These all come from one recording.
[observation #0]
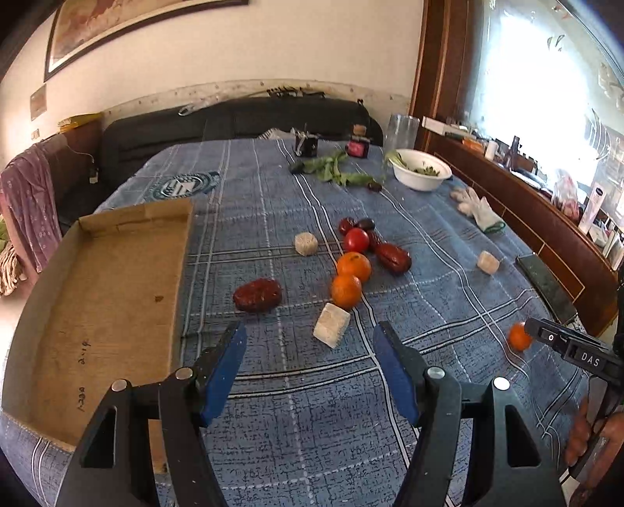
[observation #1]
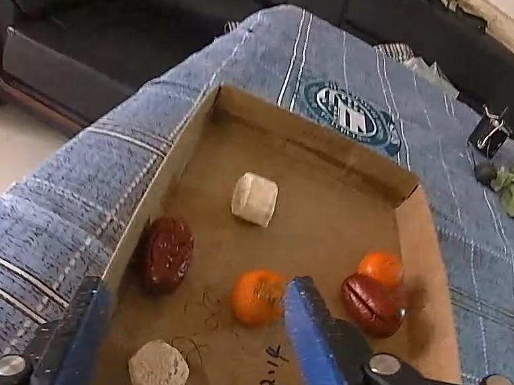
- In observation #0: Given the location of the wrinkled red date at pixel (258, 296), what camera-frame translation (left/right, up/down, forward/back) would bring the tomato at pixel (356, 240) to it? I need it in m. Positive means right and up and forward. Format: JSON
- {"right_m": -0.10, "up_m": -0.05, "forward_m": -0.08}
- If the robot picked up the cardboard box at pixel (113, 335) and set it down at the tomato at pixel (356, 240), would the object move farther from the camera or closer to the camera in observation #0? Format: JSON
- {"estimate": "farther"}
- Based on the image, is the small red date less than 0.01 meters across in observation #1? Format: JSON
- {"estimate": false}
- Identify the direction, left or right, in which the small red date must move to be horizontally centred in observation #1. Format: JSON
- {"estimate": "right"}
